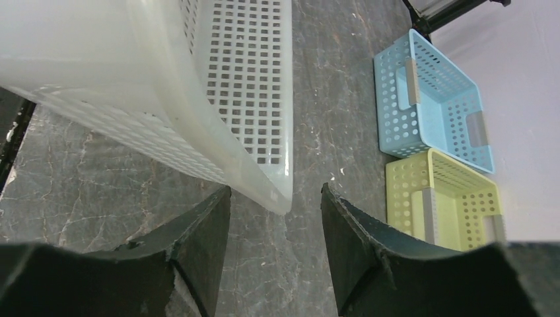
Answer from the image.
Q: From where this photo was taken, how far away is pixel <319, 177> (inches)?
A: 15.3
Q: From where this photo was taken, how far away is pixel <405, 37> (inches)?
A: 18.9
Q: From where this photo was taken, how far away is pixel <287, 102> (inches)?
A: 12.3
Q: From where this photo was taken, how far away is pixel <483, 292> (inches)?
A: 1.4
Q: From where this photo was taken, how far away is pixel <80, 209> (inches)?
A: 8.7
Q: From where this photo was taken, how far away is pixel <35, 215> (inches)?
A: 8.0
